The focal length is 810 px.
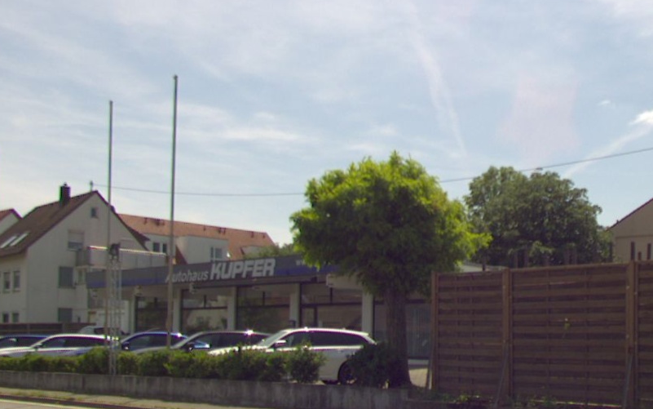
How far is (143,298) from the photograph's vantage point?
3769cm

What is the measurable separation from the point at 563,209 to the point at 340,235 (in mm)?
39837

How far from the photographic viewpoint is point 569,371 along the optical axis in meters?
10.1

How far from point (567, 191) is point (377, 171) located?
136 feet

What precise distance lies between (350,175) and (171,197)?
22.3 feet

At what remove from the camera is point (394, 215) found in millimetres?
13806

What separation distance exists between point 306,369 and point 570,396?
5.69 metres

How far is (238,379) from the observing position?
15.8 m

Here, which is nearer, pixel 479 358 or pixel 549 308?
pixel 549 308

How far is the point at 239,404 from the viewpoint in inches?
609

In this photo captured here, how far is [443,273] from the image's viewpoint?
44.7ft

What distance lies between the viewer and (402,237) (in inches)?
509

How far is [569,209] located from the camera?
50.8 m

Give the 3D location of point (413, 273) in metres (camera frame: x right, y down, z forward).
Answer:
(1.46, 1.09, 13.42)

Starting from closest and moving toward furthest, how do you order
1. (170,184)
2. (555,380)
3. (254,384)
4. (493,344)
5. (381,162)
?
1. (555,380)
2. (493,344)
3. (381,162)
4. (254,384)
5. (170,184)

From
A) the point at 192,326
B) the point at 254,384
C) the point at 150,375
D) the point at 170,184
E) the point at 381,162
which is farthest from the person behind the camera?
the point at 192,326

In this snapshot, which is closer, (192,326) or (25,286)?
(192,326)

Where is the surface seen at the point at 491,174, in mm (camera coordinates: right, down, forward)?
(15474, -2827, 75961)

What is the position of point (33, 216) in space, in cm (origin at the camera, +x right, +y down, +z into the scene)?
(-2301, 115, 6824)

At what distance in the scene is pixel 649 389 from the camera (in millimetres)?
9293

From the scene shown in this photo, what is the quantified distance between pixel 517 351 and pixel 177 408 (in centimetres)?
767

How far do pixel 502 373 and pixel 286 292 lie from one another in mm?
22654
